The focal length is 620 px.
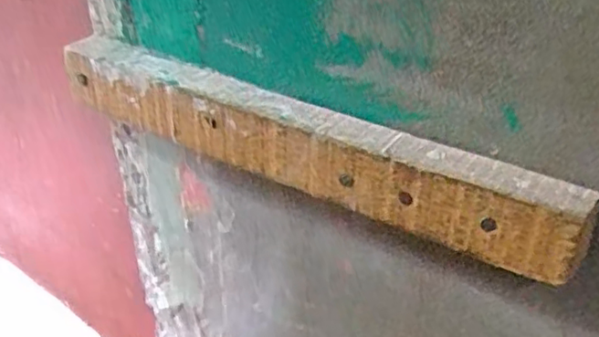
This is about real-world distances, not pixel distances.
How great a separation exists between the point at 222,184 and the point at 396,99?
0.149m

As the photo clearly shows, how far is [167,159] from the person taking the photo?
1.465 ft

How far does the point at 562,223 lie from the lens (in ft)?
0.867

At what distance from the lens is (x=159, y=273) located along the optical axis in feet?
1.723

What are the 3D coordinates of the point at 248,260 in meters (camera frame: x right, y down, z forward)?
(-0.035, 0.064, 0.441)

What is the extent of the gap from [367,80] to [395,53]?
0.027 m

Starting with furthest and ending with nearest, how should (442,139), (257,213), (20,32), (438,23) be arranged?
1. (20,32)
2. (257,213)
3. (442,139)
4. (438,23)

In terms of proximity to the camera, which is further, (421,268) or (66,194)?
(66,194)

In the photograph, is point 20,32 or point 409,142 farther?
point 20,32

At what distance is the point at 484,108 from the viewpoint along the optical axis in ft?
0.974

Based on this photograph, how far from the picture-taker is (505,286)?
328mm

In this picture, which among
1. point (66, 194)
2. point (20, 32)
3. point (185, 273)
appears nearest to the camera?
point (185, 273)

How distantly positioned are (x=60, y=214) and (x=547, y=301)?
65.8cm

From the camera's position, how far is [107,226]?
0.716 m

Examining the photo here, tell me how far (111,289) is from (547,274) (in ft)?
2.057

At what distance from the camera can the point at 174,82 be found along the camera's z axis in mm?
379

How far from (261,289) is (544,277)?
222mm

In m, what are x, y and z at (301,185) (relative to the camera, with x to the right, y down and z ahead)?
(0.001, 0.009, 0.340)

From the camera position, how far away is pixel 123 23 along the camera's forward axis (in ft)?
1.396

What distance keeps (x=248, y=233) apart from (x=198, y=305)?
0.119 meters

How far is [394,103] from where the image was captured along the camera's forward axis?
0.322 metres

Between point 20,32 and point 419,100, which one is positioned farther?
point 20,32

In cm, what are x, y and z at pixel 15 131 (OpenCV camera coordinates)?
(-37.4, -4.9, 84.7)
